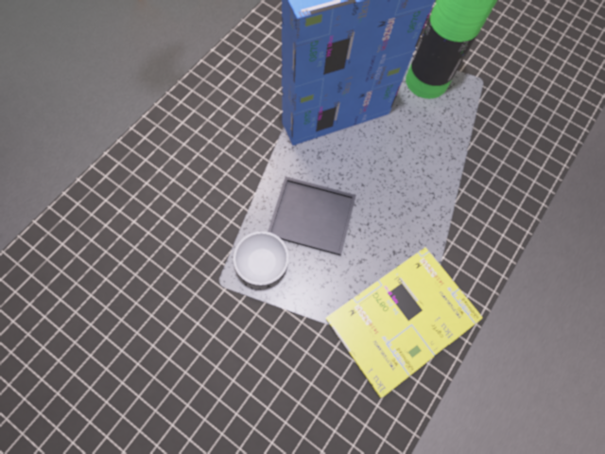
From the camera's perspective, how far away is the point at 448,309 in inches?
27.19

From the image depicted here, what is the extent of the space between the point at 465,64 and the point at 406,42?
31.1cm

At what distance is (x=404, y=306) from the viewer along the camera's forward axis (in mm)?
689

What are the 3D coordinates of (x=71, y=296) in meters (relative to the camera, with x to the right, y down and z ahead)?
(-0.380, 0.114, 0.682)

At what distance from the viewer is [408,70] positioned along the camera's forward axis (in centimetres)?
83.7

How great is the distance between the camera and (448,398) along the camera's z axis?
4.550 feet

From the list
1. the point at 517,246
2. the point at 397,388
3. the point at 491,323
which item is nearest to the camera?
the point at 397,388

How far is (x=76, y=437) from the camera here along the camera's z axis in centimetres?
61.4

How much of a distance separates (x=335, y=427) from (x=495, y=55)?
0.811m

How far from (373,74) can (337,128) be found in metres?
0.141

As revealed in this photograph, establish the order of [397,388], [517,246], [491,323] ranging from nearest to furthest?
[397,388] < [517,246] < [491,323]

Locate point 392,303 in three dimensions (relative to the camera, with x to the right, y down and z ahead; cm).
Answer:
(15.0, 12.7, 69.0)

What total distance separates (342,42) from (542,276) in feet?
4.433

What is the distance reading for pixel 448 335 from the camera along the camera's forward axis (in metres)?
0.677

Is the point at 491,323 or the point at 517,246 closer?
the point at 517,246

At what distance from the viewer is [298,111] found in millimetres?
694

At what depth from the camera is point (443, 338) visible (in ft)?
2.214

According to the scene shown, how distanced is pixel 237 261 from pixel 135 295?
7.00 inches

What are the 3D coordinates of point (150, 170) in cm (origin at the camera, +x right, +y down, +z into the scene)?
(-28.0, -10.4, 76.5)

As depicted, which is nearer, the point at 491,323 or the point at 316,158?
the point at 316,158

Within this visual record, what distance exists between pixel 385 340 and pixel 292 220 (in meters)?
0.256

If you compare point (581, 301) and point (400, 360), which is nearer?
point (400, 360)

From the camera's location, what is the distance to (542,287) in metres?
1.531
